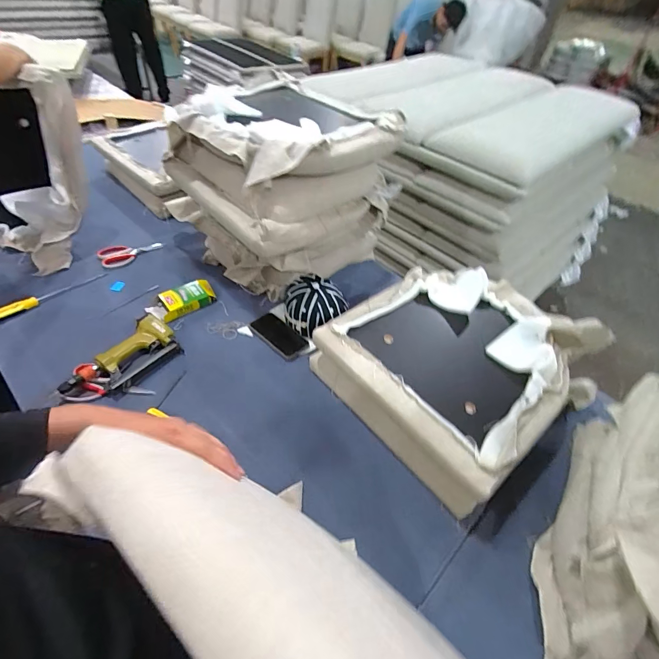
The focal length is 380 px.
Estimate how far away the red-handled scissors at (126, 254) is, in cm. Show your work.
Edges: (99, 260), (163, 245)
True size across the line of sight ≈ 20.4 cm
Size in pixels = √((163 − 99)² + (260 − 245)²) = 66 px
Distance from the camera = focal length × true size / size in pixels = 380 × 20.4 / 66 = 117.5 cm
